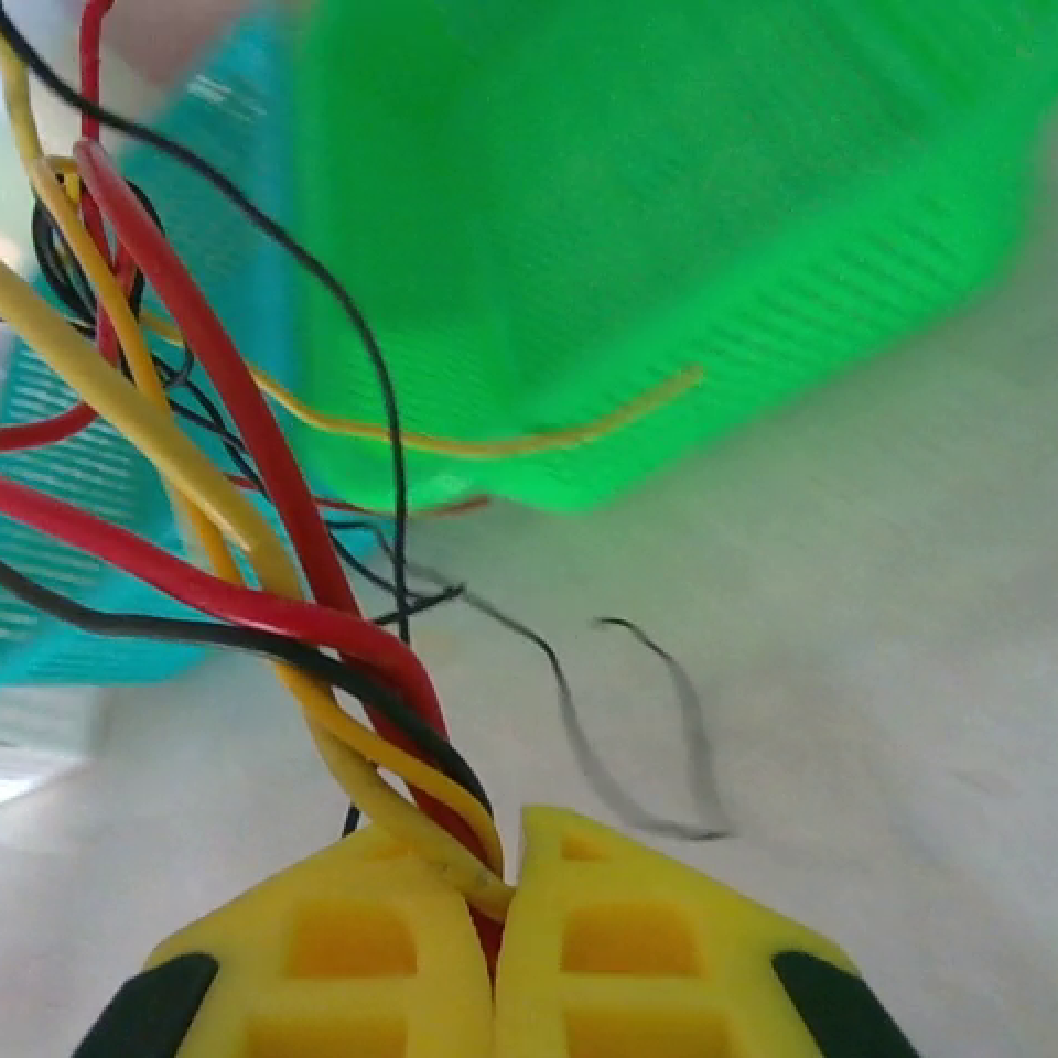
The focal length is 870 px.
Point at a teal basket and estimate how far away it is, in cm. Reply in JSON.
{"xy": [230, 111], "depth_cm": 52.1}
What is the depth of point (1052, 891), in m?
0.204
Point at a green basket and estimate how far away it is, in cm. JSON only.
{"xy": [571, 203], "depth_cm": 40.9}
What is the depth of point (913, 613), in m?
0.248
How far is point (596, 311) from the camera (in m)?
0.370
